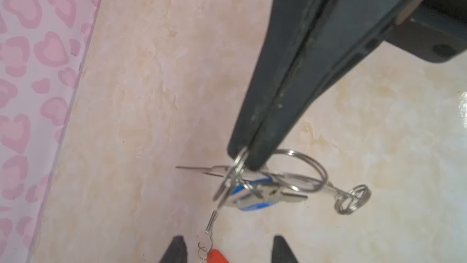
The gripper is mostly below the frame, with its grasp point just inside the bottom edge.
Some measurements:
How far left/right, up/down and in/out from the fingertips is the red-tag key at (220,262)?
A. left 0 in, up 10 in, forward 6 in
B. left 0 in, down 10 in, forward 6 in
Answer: B. left 0 in, down 10 in, forward 6 in
